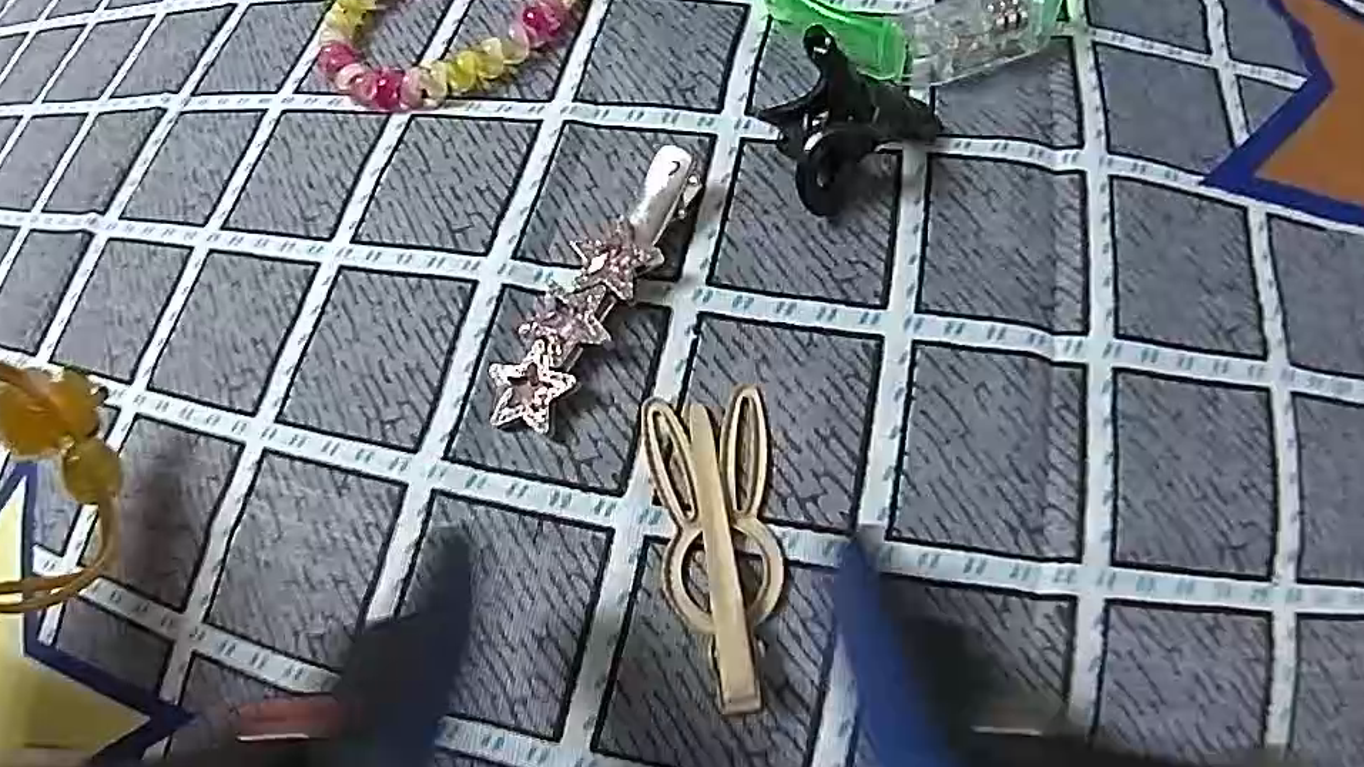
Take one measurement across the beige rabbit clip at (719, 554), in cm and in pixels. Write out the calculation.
Physical span ~ 2.0 cm
Endpoints: (661, 563), (781, 546)
Apparent span = sqrt((781 - 661)**2 + (563 - 546)**2) = 121 px
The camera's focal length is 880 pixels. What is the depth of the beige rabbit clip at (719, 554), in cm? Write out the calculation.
Distance = focal length * physical span / apparent span = 880 * 2.0 / 121 = 14.5 cm
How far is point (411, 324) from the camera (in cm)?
16.8
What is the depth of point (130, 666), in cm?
14.1
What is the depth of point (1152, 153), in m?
0.162
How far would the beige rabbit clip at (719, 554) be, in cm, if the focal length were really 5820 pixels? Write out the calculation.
Distance = focal length * physical span / apparent span = 5820 * 2.0 / 121 = 96.2 cm
